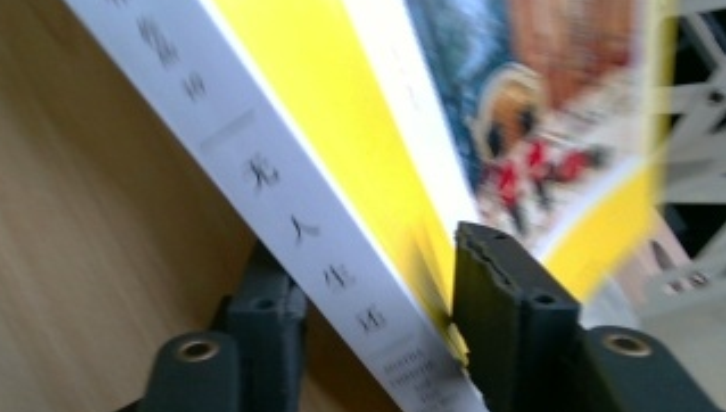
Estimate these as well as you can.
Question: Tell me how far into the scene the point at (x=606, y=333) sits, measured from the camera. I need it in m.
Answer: 0.071 metres

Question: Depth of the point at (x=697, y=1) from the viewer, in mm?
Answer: 267 millimetres

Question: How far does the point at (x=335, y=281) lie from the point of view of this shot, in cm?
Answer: 8.4 centimetres

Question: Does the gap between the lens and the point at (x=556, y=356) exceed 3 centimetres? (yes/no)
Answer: Yes

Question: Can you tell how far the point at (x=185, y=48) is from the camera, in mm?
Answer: 68 millimetres

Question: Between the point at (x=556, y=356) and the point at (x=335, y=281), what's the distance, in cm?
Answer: 3.6 centimetres

